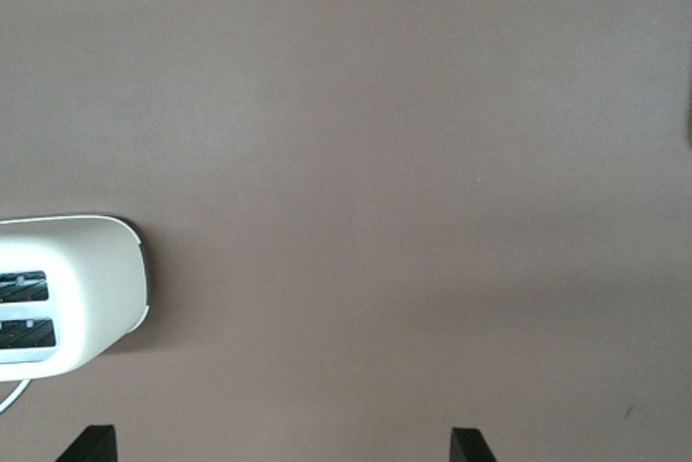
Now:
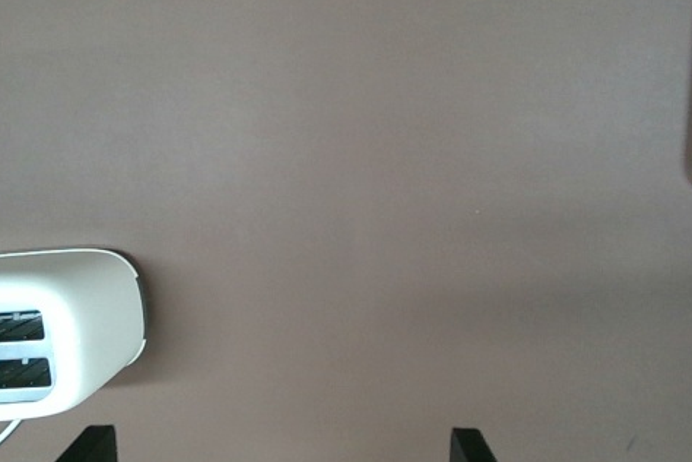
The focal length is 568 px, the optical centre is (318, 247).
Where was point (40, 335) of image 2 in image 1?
[44, 296]
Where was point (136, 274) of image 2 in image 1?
[139, 240]
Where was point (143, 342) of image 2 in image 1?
[146, 308]
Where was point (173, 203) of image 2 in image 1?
[175, 171]
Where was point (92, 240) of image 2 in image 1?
[96, 207]
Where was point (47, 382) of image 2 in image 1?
[51, 342]
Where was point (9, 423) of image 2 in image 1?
[16, 384]
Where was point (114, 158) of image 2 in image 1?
[117, 125]
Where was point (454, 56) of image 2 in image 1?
[457, 22]
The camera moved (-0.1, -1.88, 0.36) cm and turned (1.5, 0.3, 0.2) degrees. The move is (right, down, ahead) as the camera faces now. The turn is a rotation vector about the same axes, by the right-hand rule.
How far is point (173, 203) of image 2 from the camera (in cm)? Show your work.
Same point in image 1: (175, 171)
Lens distortion: small
Corrected for the turn = (175, 171) rotated by (-1.5, -0.3, -0.2) degrees = (172, 186)
Disparity in y = 186 - 203 = -17 px
Pixels from centre = 186 - 247 = -61 px
Depth = (focal length · move down - pixels from centre · move ahead) / disparity = (568 · (-1.88) - (-61) · 0.36) / (-17) = (-1067.84 - (-21.96)) / (-17) = -1045.88 / (-17) = 61.5 cm
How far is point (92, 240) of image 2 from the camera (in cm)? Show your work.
Same point in image 1: (96, 207)
Lens distortion: small
Corrected for the turn = (96, 207) rotated by (-1.5, -0.3, -0.2) degrees = (93, 223)
Disparity in y = 223 - 240 = -17 px
Pixels from centre = 223 - 247 = -24 px
Depth = (focal length · move down - pixels from centre · move ahead) / disparity = (568 · (-1.88) - (-24) · 0.36) / (-17) = (-1067.84 - (-8.64)) / (-17) = -1059.2 / (-17) = 62.3 cm
